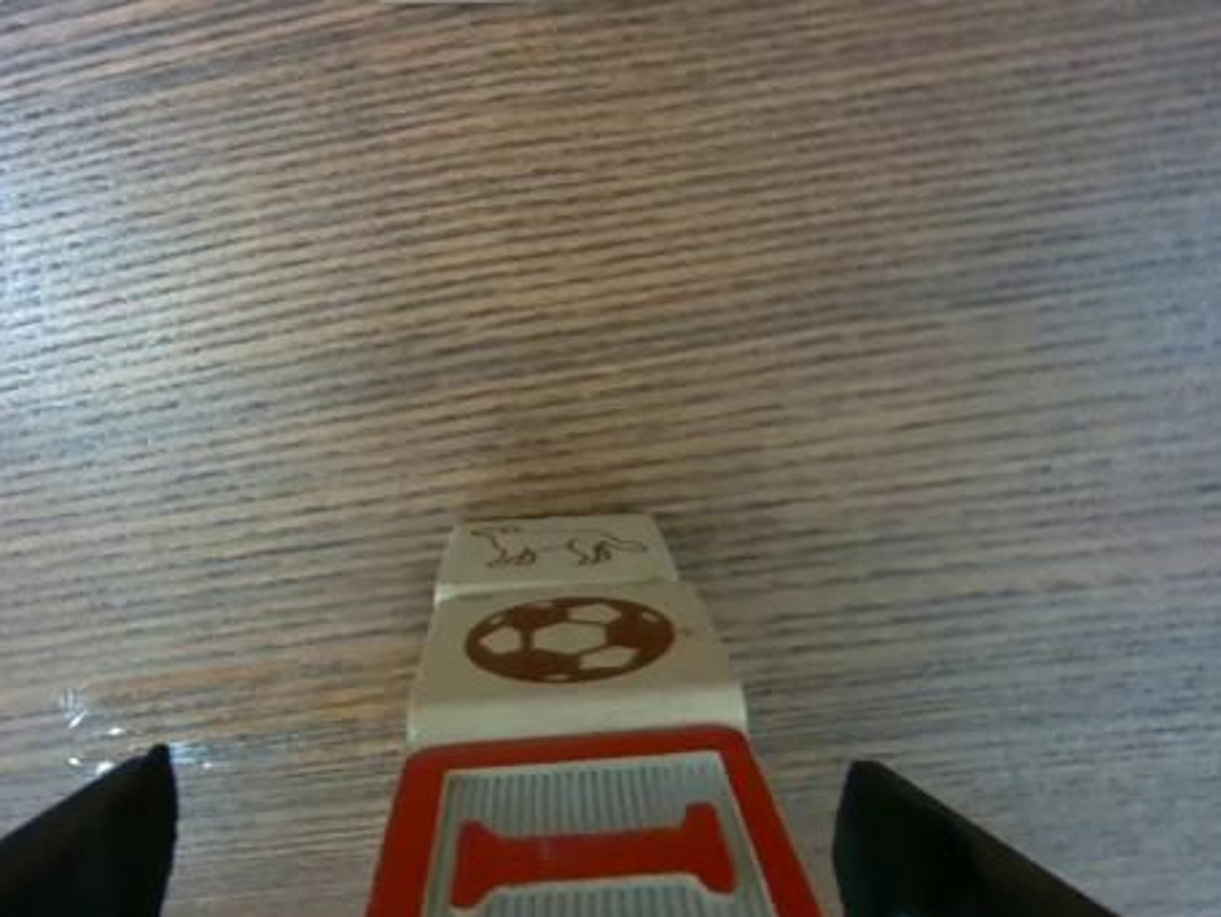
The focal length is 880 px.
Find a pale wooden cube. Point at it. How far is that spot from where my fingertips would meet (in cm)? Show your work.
Where the fingertips would meet: pixel (503, 802), depth ≈ 9.5 cm
Pale wooden cube: pixel (571, 660), depth ≈ 9.7 cm
Ahead = object depth - fingertip depth = 9.7 - 9.5 = 0.2 cm
Right of the fingertips ≈ 0.8 cm
Down from the fingertips ≈ -1.5 cm
Total distance = sqrt(ahead^2 + right^2 + down^2) = sqrt(0.2^2 + 0.8^2 + (-1.5)^2) = 1.7 cm
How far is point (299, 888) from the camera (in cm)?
15.6
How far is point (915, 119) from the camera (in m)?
0.119
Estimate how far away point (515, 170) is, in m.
0.123
